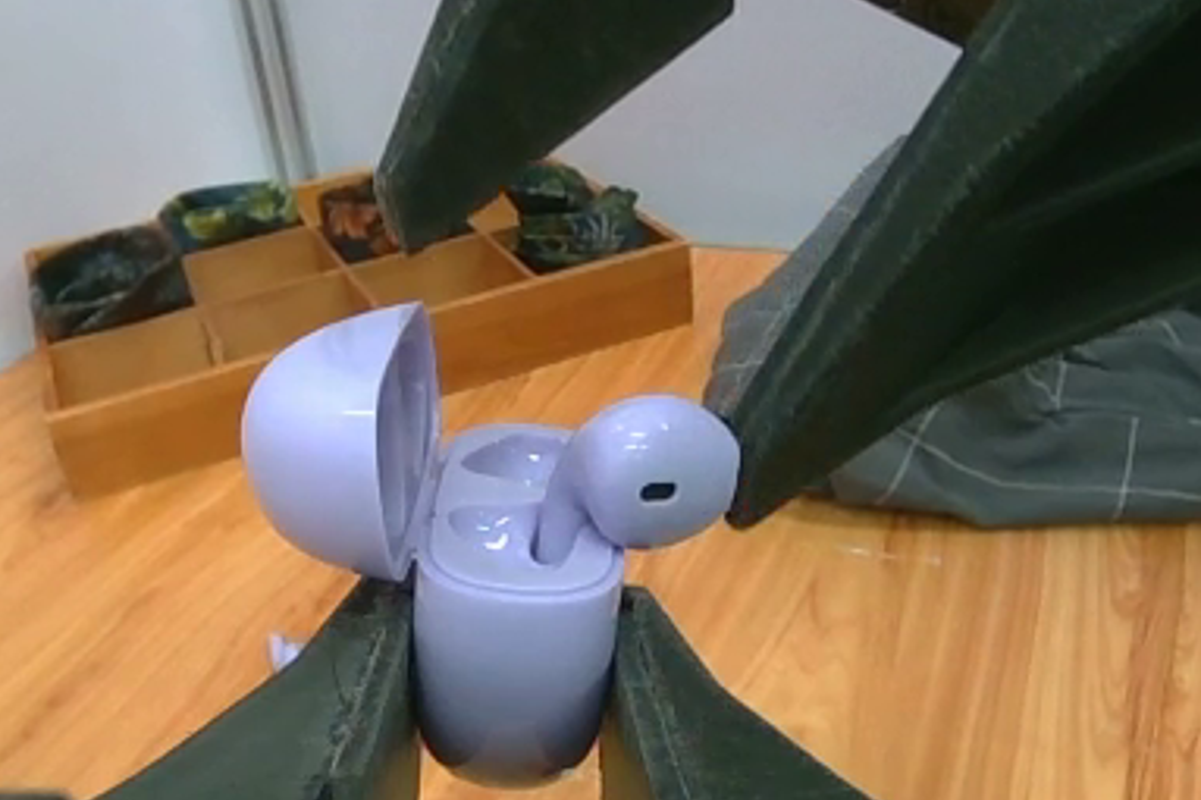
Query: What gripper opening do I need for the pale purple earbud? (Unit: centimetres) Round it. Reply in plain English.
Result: For the pale purple earbud, the width is 2cm.
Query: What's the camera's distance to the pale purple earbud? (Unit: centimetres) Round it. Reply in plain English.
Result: The distance from the camera to the pale purple earbud is 12cm.
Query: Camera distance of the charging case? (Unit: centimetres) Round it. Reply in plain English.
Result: The picture puts the charging case at a depth of 11cm.
